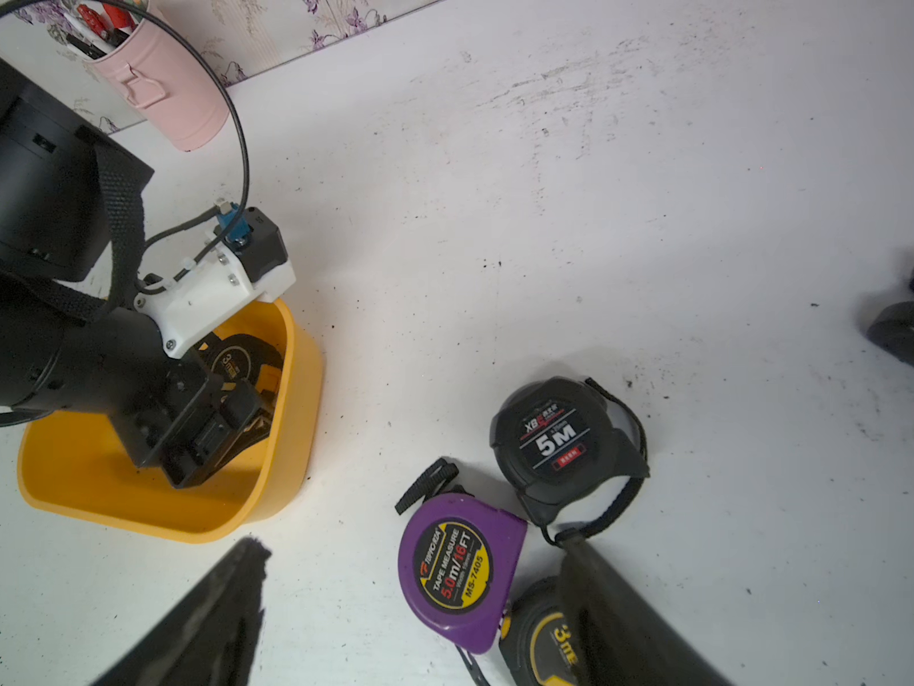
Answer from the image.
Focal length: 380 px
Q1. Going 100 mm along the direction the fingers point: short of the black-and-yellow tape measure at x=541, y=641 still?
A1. No.

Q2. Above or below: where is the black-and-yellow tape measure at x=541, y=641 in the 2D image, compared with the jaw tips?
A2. Below.

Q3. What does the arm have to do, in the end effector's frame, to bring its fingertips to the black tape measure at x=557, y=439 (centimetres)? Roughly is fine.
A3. Right 8 cm, down 5 cm and forward 11 cm.

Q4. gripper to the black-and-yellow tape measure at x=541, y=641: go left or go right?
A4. Right.

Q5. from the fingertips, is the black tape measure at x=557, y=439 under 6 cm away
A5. No.

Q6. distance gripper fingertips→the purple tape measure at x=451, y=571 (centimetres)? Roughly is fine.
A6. About 14 cm.

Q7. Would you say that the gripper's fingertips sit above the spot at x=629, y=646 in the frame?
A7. Yes.

